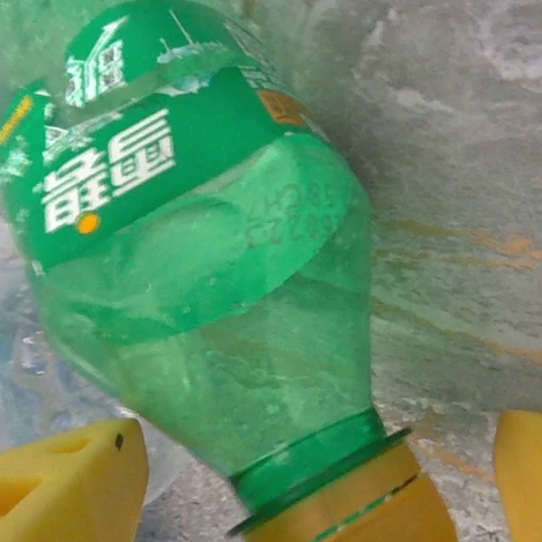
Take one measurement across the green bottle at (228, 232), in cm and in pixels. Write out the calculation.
Actual span ~ 4.9 cm
Opposite edges: (33, 292), (364, 191)
Span in pixels = sqrt((364 - 33)**2 + (292 - 191)**2) = 346 px
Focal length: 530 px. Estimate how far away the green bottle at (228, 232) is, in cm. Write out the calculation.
Distance = focal length * actual span / span in pixels = 530 * 4.9 / 346 = 7.5 cm
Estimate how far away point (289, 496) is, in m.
0.068
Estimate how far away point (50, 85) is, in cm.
8.0
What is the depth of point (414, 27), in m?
0.114
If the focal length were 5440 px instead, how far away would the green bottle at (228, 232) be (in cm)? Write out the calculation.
Distance = focal length * actual span / span in pixels = 5440 * 4.9 / 346 = 77.0 cm
